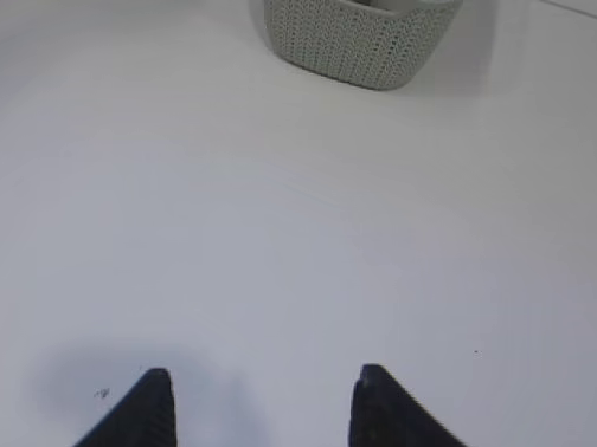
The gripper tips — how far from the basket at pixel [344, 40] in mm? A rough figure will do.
367 mm
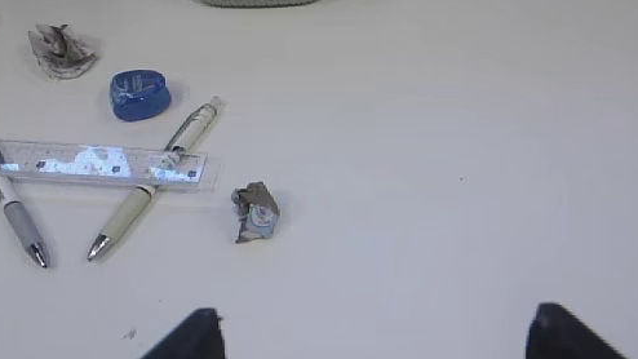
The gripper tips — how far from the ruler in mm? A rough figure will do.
347 mm
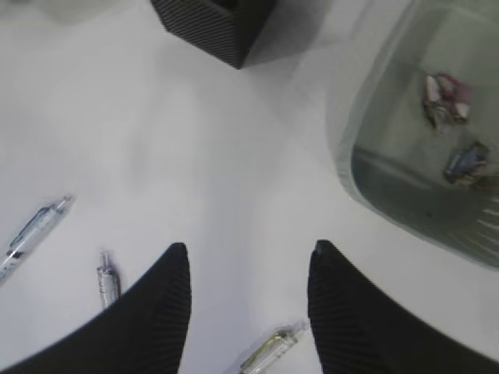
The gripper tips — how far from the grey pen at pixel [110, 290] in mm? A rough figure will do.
227 mm
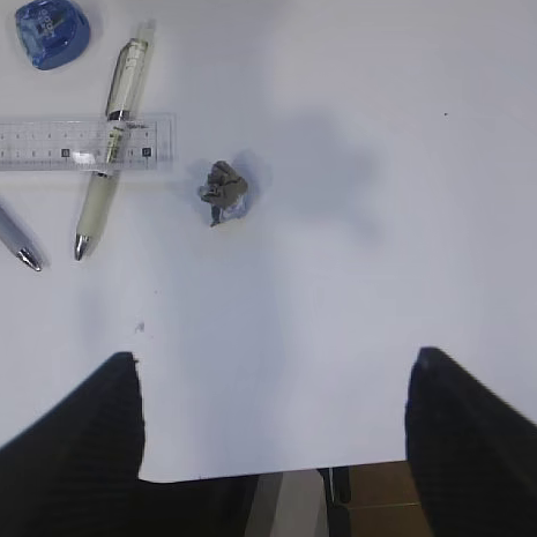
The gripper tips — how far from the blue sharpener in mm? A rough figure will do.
296 mm
